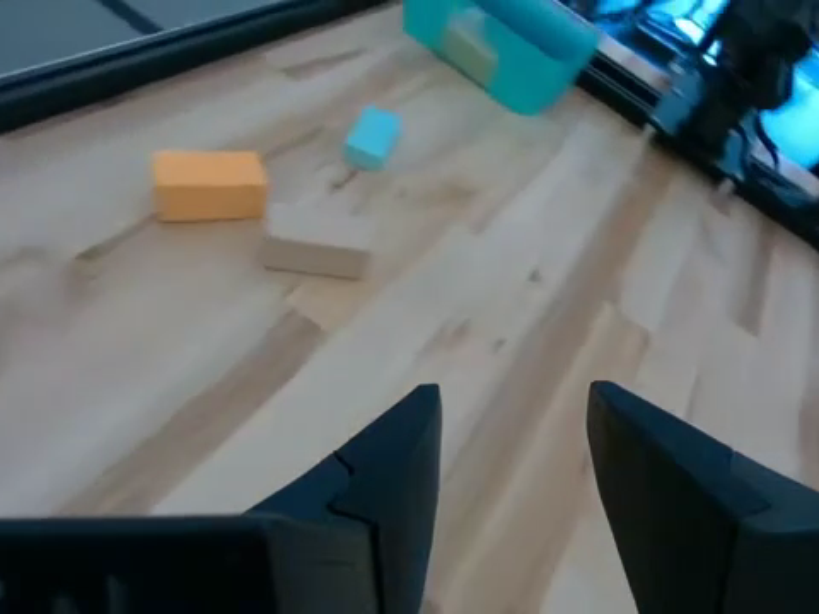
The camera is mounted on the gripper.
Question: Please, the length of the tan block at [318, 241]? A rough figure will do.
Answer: 6 cm

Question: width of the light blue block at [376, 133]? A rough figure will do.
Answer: 3 cm

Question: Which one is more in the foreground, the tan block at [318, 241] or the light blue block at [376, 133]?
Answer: the tan block

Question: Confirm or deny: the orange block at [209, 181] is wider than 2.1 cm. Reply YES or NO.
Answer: YES

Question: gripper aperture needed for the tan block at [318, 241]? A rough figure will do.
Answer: 4 cm

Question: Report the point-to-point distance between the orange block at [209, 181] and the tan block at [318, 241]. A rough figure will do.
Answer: 7 cm

